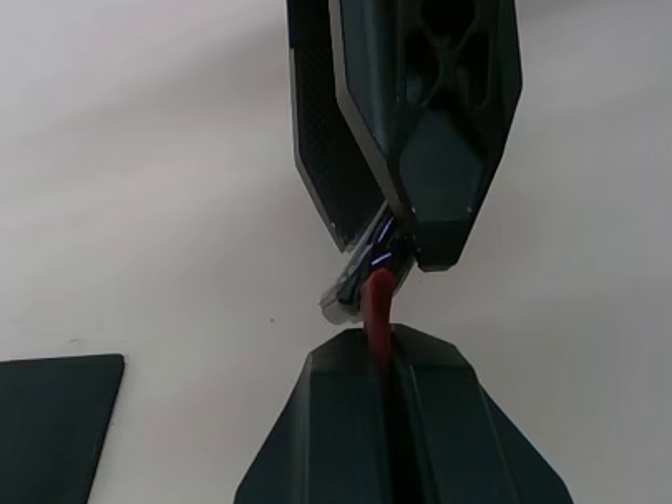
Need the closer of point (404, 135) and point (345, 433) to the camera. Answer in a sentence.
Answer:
Point (345, 433) is nearer the lens.
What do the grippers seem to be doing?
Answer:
Handling small items together
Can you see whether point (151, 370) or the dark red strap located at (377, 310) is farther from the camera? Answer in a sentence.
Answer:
I'd go with point (151, 370).
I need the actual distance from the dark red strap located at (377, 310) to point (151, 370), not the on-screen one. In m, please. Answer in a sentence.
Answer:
They're about 0.143 m apart.
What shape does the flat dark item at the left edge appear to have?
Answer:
It looks like a flat four-sided panel with a rounded corner, partly cut off by the frame.
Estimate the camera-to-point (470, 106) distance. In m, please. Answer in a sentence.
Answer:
It's roughly 0.091 m from the lens.
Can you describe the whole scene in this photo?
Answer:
Two dark grippers meet above a plain, pale surface. The lower one holds something dark red, while the upper one grips a small, shiny, partly clear object. Part of a flat, dark item shows at the lower left.
